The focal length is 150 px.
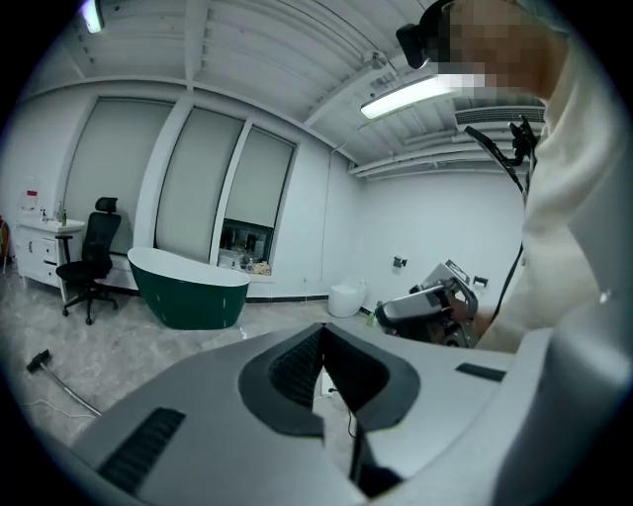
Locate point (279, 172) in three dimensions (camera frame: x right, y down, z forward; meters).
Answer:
(-0.620, -1.236, 2.111)

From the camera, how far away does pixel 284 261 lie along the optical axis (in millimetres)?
2246

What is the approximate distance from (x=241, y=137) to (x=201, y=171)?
27.36 inches

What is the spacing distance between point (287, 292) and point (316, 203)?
1524 millimetres

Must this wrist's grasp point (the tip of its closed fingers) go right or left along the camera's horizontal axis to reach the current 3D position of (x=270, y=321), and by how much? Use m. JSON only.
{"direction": "left", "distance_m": 0.610}

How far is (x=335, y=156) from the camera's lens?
8.034ft

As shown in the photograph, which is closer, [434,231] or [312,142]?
[434,231]

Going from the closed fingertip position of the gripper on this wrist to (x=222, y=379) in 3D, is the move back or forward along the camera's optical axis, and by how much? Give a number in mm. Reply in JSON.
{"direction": "back", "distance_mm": 60}

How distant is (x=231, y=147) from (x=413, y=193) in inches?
108.21

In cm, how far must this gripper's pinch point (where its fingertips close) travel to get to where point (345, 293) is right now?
213.8

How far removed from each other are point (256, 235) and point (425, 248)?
2.462m

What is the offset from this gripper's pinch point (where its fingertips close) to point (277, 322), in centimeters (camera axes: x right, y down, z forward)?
(-52.7, 81.3, 160.0)

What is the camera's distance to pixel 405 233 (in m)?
2.114

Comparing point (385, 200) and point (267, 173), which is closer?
point (267, 173)

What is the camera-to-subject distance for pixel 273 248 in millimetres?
2198

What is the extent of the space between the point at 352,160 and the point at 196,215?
8.738ft

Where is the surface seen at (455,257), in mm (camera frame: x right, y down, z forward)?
(1723, 64, 1522)

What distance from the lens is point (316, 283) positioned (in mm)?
2634

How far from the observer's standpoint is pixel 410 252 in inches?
79.23

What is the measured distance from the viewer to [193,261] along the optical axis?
57.30 inches

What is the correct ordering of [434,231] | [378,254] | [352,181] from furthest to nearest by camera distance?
[352,181] > [378,254] > [434,231]

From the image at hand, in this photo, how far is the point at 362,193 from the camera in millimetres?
2864

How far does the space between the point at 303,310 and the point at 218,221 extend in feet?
5.628

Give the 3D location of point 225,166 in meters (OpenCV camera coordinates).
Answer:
(-1.259, -1.146, 1.641)

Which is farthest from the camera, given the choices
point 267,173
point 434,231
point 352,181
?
point 352,181

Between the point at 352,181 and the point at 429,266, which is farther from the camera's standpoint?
the point at 352,181

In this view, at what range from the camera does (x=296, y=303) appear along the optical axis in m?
2.369
